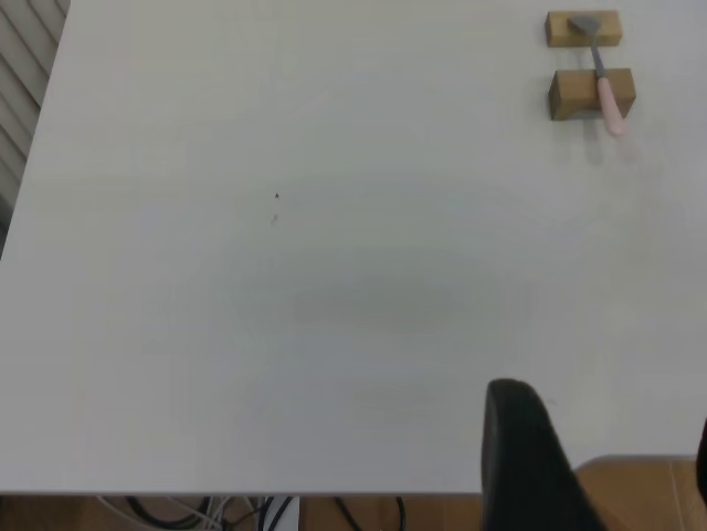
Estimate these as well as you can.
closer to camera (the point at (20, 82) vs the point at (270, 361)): point at (270, 361)
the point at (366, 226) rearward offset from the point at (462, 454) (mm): 78
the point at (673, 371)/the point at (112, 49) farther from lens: point at (112, 49)
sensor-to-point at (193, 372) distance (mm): 498
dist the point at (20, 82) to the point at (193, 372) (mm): 382
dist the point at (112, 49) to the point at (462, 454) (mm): 479
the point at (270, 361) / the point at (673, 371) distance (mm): 288
